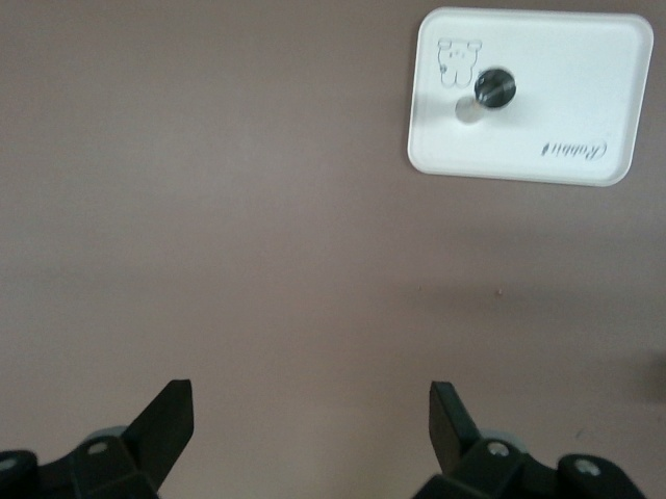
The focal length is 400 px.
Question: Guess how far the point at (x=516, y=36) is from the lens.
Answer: 55.3 cm

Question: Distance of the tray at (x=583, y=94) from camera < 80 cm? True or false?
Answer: true

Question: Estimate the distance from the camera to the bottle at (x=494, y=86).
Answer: 45.8 cm

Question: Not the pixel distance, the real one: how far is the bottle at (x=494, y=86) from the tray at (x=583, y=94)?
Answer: 19.3 cm

